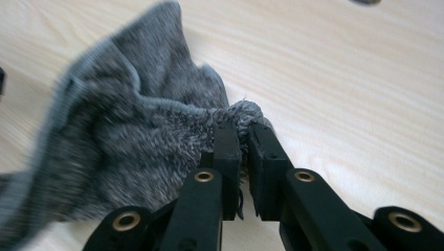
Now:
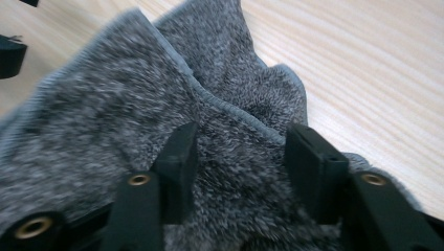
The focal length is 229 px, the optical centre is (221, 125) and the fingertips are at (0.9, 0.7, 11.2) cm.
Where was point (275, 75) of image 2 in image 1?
[201, 73]
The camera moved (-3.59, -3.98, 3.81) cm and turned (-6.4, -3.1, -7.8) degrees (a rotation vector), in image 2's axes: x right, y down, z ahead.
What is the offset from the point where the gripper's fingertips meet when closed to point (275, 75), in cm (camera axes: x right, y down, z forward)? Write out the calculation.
In image 1: (201, 73)
Lens distortion: small
With the camera's turn undone = (201, 73) rotated by (6.4, 3.1, 7.8) degrees = (222, 44)
Disparity in x = 222 - 275 = -53 px
Pixels from centre = 222 - 221 = 1 px
Depth = (focal length * move right - pixels from centre * move ahead) / disparity = (229 * (-3.59) - 1 * 3.81) / (-53) = (-822.11 - 3.81) / (-53) = -825.92 / (-53) = 15.6 cm
Right of the camera = (x - centre x) * depth / focal length = (275 - 221) * 15.6 / 229 = 3.7 cm
Down from the camera = (y - centre y) * depth / focal length = (75 - 125) * 15.6 / 229 = -3.4 cm
Offset = (right, down, depth) - fingertips = (3.7, -3.4, 15.6) - (0.9, 0.7, 11.2) = (2.8, -4.1, 4.4) cm
Between the fingers? no
